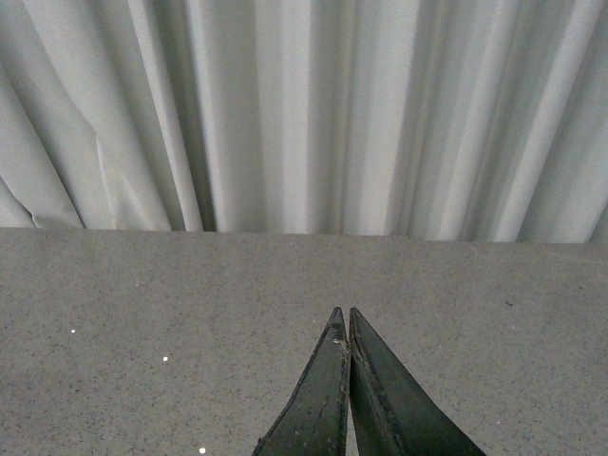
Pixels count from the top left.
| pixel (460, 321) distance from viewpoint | 0.48 m |
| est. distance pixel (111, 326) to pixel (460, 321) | 0.44 m |
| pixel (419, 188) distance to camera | 0.65 m |
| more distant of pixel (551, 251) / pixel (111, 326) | pixel (551, 251) |
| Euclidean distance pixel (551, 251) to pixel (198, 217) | 0.59 m |
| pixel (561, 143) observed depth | 0.58 m |
